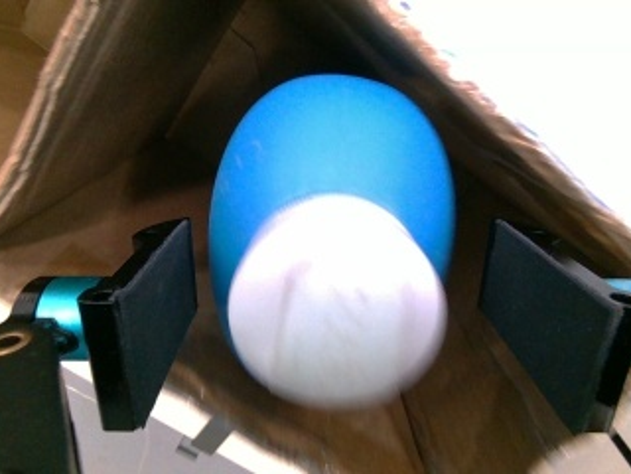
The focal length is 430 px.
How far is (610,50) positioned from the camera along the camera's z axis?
0.231 metres

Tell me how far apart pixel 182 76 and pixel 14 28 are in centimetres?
11.0

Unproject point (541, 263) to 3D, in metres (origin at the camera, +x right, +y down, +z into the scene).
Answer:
(0.045, 0.005, 0.087)

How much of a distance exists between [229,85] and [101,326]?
19.4 centimetres

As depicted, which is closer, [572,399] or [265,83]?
[572,399]

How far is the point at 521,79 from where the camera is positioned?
23.6 cm

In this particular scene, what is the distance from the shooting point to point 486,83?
0.776 feet

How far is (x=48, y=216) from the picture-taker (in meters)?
0.119

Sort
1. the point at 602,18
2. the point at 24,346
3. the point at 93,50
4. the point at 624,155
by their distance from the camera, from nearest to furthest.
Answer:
the point at 24,346 < the point at 93,50 < the point at 602,18 < the point at 624,155

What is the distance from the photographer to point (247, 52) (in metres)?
0.228

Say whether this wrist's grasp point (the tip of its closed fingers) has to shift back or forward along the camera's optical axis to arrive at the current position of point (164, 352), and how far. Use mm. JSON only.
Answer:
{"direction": "back", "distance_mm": 26}

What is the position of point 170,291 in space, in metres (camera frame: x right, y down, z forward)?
(-0.030, 0.011, 0.089)

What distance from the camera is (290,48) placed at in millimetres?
228

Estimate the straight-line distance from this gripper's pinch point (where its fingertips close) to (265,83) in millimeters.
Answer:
153

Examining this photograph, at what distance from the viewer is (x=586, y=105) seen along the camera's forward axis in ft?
0.792

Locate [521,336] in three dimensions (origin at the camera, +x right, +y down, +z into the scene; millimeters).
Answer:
(44, 21, 93)

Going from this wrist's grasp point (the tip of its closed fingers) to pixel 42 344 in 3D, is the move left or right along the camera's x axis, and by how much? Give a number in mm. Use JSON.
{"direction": "left", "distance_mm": 46}

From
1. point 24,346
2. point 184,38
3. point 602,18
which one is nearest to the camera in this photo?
point 24,346

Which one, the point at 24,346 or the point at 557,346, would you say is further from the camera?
the point at 557,346

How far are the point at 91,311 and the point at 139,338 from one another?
0.011 meters

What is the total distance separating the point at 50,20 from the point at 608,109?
0.307 m

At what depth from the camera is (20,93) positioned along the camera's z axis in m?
0.168

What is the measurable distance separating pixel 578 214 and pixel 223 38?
19.5 centimetres

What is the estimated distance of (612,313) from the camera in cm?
7.0

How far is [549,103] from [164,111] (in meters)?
0.205

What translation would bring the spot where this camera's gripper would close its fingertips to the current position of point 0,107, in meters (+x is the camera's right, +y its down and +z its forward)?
(-0.120, -0.049, 0.038)
